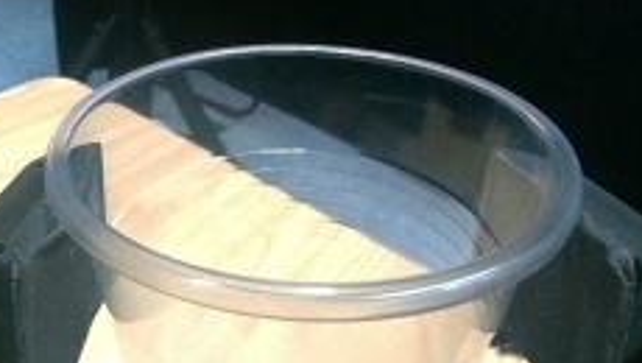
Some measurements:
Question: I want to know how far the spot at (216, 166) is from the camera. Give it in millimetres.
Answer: 138 mm.

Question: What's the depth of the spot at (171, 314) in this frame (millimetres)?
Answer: 68 mm.

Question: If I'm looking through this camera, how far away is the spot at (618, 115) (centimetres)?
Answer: 100 cm.

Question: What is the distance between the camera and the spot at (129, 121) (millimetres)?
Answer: 104 mm.

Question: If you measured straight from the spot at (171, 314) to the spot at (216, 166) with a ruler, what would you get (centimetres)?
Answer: 7 cm.

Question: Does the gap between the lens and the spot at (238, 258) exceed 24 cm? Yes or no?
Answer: No.

